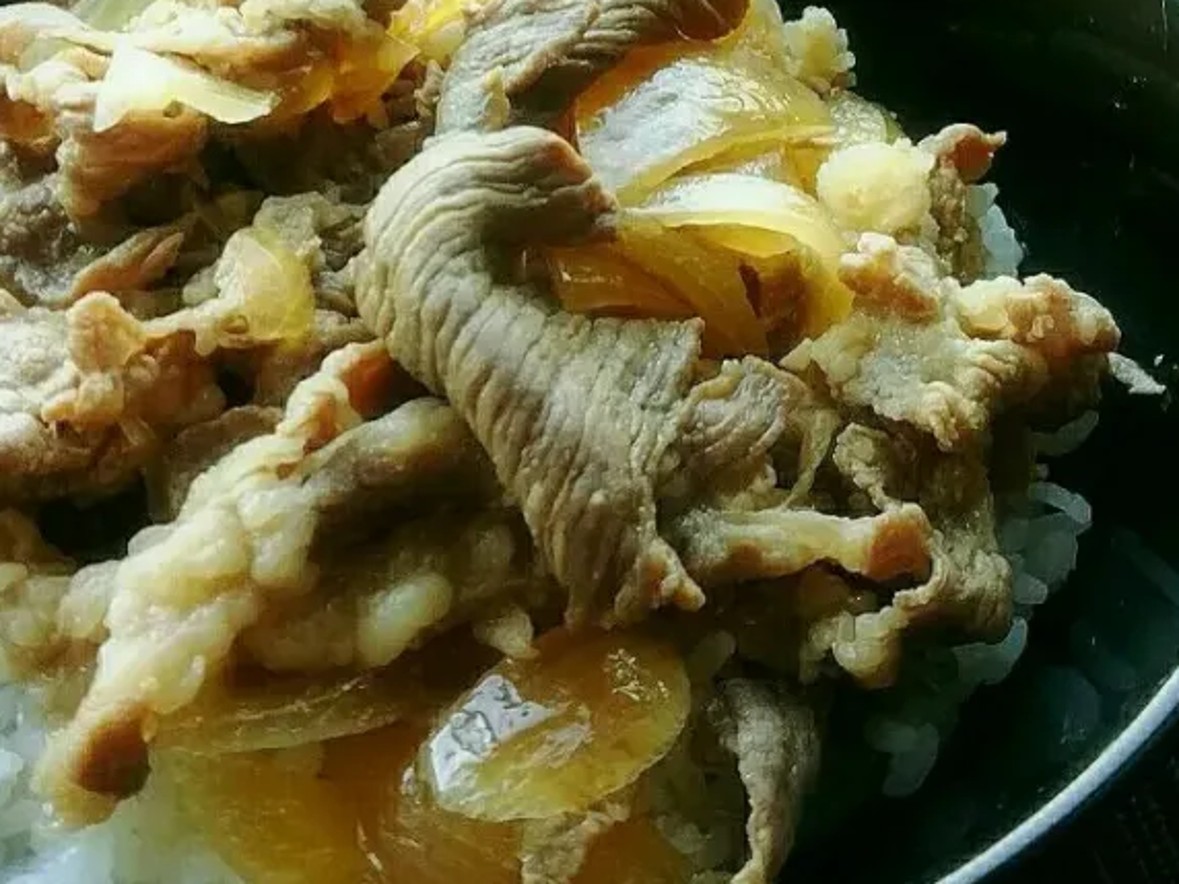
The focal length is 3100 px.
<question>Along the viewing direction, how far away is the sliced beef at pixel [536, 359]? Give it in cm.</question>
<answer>30.5 centimetres.</answer>
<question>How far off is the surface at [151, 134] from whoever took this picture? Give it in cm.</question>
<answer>32.3 centimetres.</answer>
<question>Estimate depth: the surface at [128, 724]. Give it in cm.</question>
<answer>29.4 centimetres.</answer>
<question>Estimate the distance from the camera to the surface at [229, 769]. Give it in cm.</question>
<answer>30.7 centimetres.</answer>
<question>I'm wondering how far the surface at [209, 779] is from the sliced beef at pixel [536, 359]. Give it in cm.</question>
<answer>5.3 centimetres.</answer>
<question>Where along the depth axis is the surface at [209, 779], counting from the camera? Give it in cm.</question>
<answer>30.8 centimetres.</answer>
